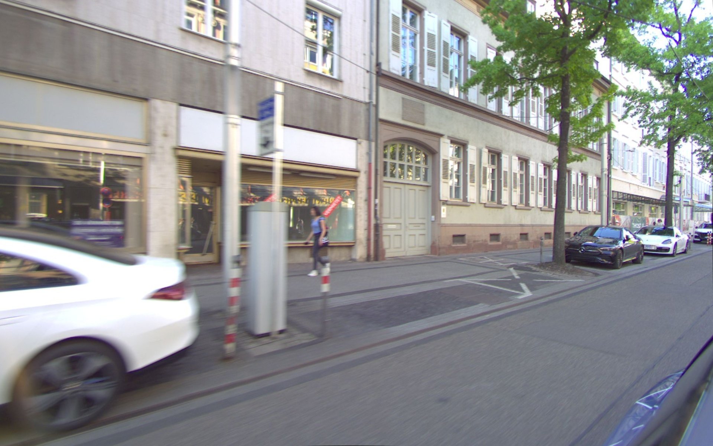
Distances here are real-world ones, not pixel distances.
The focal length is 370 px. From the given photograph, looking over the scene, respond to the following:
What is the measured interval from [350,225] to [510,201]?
9.88 m

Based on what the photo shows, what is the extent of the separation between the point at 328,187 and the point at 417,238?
461 centimetres

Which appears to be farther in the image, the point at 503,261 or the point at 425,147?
the point at 425,147

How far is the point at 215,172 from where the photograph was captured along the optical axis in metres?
10.6

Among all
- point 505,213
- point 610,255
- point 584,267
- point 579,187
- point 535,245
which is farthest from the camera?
point 579,187

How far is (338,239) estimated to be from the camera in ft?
37.3

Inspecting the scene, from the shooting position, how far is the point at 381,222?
12348 millimetres

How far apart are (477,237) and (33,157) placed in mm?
14669

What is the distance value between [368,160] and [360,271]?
12.5ft

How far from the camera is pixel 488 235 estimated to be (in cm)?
1653

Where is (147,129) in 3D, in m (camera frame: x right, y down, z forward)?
(-4.41, -1.86, 7.96)

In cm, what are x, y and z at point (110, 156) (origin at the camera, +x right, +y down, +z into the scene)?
(-494, -123, 754)

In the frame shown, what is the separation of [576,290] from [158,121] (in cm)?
997

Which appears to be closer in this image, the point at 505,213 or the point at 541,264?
the point at 541,264

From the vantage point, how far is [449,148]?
48.3 ft

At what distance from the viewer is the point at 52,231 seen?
10.4 ft

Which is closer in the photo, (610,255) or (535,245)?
(610,255)

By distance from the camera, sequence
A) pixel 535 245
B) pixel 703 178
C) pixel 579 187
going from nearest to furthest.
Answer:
pixel 535 245, pixel 579 187, pixel 703 178

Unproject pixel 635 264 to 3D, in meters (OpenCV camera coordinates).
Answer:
(10.31, 1.60, 13.42)

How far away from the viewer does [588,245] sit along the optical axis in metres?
12.7

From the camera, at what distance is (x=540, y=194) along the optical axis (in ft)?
65.3

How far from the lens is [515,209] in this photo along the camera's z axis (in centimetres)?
1817

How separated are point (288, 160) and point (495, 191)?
11.5 metres
